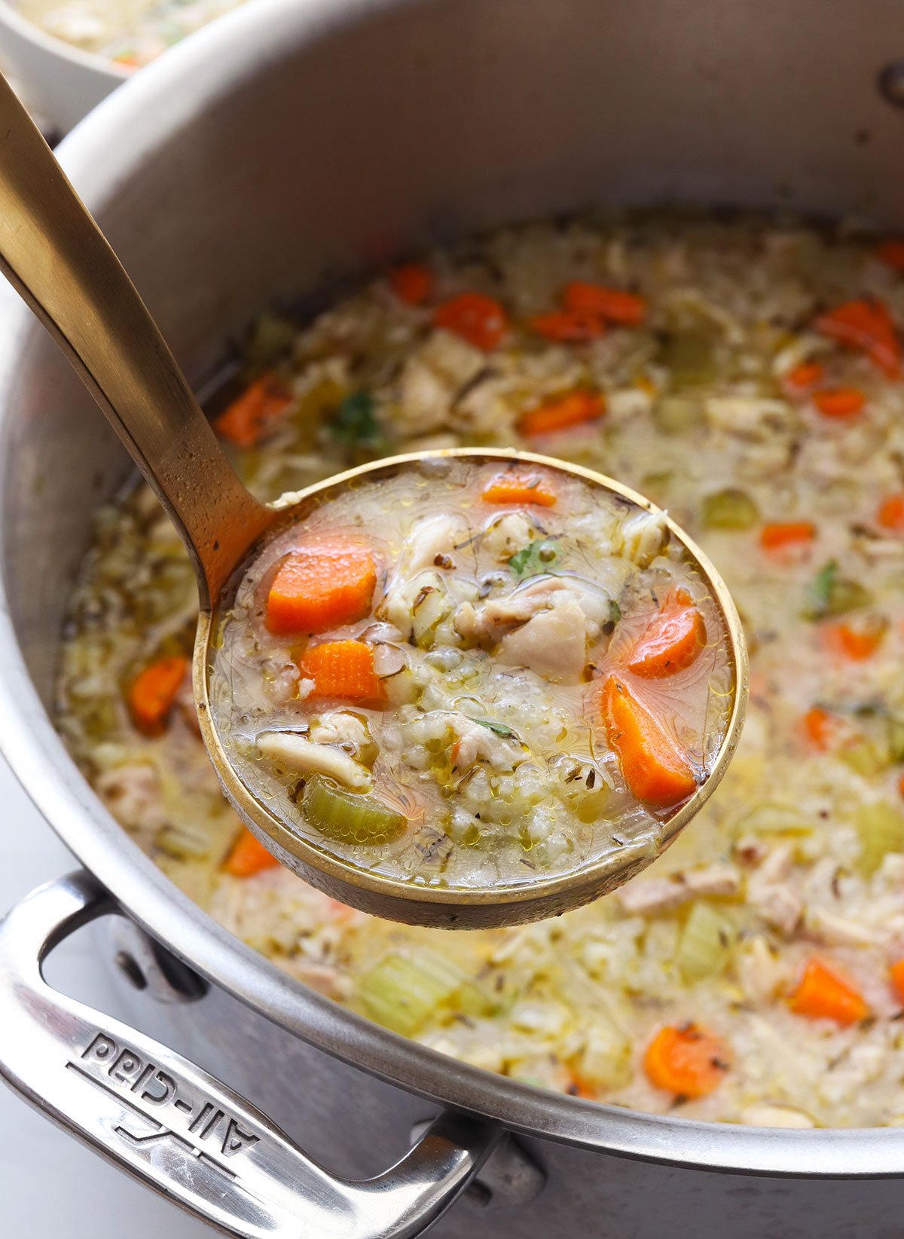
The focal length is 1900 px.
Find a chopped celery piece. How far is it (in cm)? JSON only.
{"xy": [409, 989], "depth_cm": 38.7}
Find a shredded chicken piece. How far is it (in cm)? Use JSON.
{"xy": [678, 888], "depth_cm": 40.0}
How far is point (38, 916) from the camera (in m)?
0.317
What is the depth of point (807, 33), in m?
0.481
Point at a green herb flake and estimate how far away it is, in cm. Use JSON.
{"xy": [834, 594], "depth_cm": 44.6}
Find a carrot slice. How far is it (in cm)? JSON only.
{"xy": [644, 748], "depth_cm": 31.9}
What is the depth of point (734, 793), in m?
0.418
